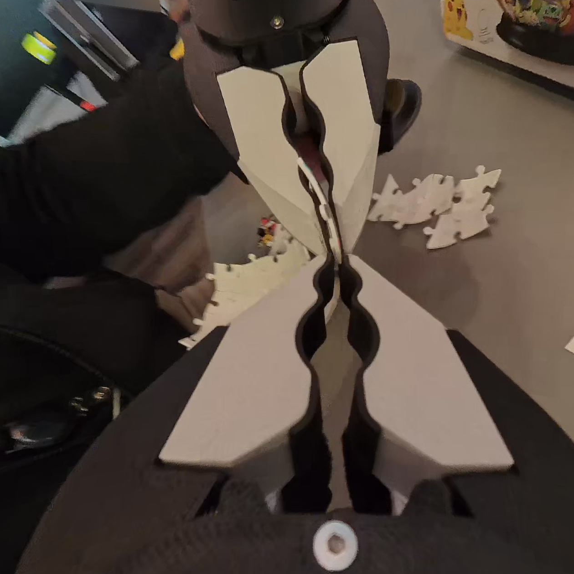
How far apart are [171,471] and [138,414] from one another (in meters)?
0.01

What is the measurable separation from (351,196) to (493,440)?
0.362 ft

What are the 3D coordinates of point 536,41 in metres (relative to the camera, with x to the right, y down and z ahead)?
(0.151, -0.148, 0.205)

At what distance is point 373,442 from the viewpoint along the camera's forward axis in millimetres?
68

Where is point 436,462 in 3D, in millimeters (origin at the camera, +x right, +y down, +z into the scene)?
(26, 31, 60)

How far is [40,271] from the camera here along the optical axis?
0.40 metres

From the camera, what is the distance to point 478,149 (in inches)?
9.56

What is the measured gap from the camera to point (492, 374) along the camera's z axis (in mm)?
76

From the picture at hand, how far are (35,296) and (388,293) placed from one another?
311mm

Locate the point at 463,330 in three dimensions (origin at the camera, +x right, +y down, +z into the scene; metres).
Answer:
(0.102, 0.025, 0.197)

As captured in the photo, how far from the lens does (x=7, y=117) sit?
3.43m

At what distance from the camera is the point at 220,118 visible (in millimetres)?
166

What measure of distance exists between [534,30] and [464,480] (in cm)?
26.3

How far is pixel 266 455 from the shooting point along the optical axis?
0.07 meters

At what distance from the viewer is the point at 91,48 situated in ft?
5.35

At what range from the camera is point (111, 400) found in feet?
0.96

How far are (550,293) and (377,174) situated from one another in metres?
0.18
